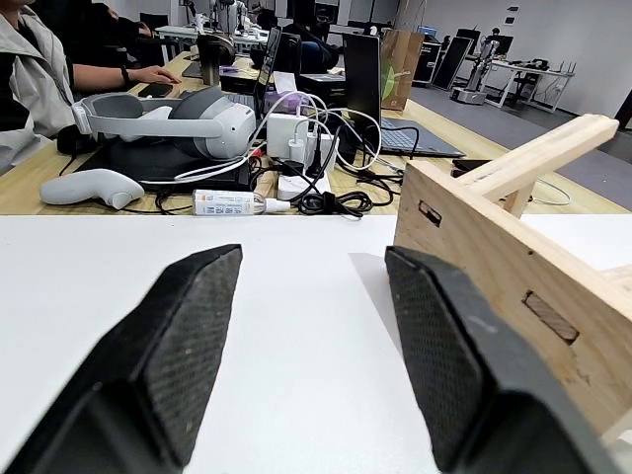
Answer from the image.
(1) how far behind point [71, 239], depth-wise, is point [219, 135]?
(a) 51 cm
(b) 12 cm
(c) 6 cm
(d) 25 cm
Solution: b
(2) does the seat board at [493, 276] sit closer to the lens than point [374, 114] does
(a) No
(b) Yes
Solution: b
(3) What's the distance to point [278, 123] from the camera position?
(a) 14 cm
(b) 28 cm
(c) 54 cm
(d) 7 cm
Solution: c
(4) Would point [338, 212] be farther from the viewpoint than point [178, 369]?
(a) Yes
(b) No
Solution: a
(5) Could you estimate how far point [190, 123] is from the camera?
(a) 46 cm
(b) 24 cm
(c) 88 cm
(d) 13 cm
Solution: a
